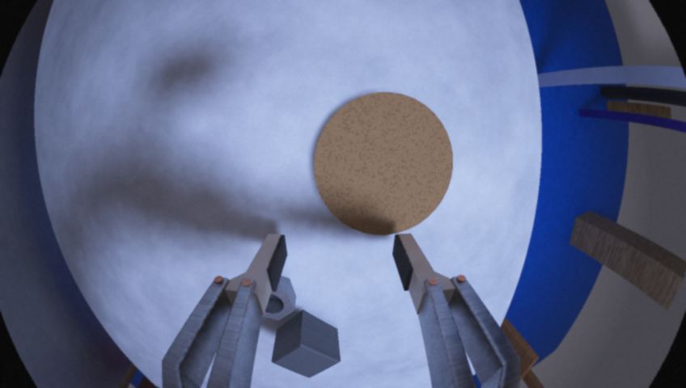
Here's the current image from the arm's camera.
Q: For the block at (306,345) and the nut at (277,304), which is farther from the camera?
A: It would be the nut.
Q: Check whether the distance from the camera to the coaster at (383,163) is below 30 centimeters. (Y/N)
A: Y
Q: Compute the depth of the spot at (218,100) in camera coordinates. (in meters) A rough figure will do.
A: Its depth is about 0.12 meters.
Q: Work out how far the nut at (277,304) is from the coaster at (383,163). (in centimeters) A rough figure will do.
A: ~13 centimeters
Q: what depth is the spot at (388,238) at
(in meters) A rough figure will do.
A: 0.16 meters or so.
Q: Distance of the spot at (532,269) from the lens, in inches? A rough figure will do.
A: 57 inches.
